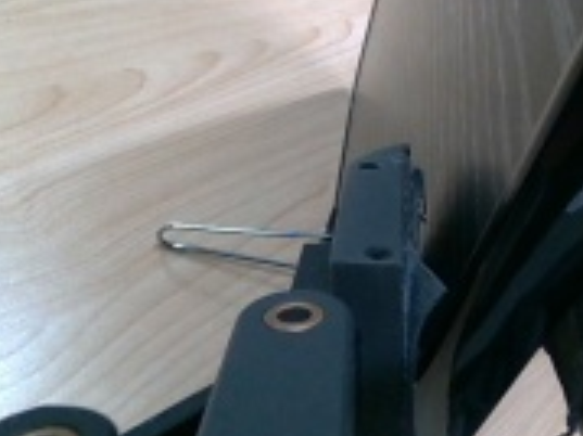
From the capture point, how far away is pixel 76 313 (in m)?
0.267

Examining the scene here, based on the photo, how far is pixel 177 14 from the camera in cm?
38.7

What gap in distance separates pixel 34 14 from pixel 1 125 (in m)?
0.070

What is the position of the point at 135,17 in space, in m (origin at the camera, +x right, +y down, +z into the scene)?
(-0.077, -0.102, 0.371)

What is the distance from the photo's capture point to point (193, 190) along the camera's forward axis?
32.2 centimetres

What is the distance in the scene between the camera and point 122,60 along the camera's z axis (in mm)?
350

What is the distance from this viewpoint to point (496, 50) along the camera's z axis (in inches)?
3.63

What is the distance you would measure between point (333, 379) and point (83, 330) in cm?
21.4

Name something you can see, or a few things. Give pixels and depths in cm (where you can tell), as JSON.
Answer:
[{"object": "thin wire clip", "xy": [236, 239]}, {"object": "board", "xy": [526, 69], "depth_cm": 7.7}]

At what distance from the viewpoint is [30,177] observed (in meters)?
0.291

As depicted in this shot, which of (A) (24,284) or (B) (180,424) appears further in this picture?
(A) (24,284)

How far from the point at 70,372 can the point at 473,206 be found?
19.8 centimetres

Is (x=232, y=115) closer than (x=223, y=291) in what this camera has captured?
No

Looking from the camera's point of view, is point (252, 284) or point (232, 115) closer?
point (252, 284)

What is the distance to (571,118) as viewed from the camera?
66 mm

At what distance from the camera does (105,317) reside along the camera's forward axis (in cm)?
27.0

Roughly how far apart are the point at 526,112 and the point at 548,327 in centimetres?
2.8

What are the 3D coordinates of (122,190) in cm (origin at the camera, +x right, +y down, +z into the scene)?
(-6.8, -1.2, 30.6)
